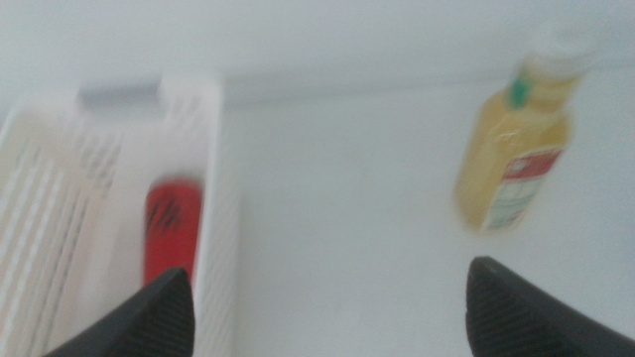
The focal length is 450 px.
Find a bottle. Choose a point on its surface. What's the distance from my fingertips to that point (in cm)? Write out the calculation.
Where the fingertips would meet: pixel (336, 289), depth ≈ 11.9 cm
Bottle: pixel (521, 135), depth ≈ 33.4 cm
Ahead = object depth - fingertip depth = 33.4 - 11.9 = 21.5 cm
Right of the fingertips ≈ 14.3 cm
Down from the fingertips ≈ -6.3 cm
Total distance = sqrt(ahead^2 + right^2 + down^2) = sqrt(21.5^2 + 14.3^2 + (-6.3)^2) = 26.6 cm
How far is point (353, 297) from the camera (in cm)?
41.7
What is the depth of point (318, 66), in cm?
55.3
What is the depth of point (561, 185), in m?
0.456
